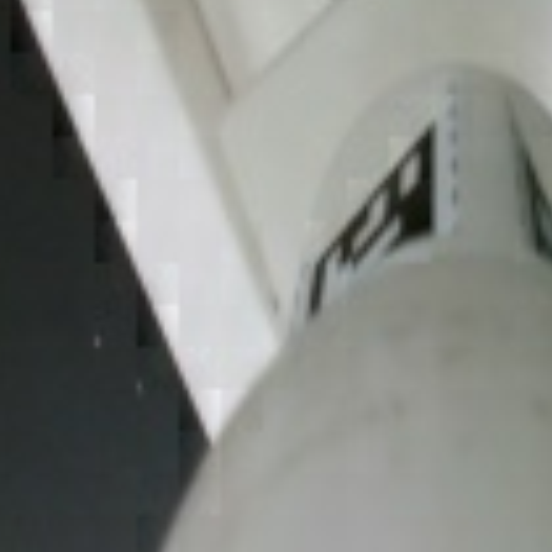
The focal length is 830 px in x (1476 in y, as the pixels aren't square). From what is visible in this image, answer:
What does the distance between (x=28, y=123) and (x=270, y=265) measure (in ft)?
0.311

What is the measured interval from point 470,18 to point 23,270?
133 millimetres

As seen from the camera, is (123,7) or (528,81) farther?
(123,7)

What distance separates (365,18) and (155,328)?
105 millimetres

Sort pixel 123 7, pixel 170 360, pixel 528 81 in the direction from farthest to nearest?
pixel 170 360 > pixel 123 7 > pixel 528 81

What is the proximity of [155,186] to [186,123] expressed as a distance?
0.010 meters

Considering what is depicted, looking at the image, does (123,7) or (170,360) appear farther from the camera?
(170,360)

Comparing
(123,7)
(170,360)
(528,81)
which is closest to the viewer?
(528,81)

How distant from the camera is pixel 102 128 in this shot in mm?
171

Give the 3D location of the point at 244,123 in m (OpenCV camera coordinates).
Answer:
(-0.005, -0.013, 0.131)

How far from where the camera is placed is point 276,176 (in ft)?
0.431

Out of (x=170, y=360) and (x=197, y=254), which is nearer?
(x=197, y=254)

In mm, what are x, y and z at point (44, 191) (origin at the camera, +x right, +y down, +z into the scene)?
(-55, -11, 211)

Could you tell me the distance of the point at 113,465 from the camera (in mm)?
226

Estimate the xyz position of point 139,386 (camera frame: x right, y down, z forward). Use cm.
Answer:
(-3.4, 1.6, 22.0)

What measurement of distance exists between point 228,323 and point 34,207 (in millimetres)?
61

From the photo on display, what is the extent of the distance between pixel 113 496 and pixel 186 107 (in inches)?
3.25

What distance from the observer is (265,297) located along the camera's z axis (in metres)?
0.175

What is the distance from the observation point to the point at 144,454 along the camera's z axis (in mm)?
224

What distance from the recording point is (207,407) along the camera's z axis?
0.182 meters

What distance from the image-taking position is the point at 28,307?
0.219m

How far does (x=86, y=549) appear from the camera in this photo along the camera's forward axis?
0.766 feet

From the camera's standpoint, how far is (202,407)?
0.182 m
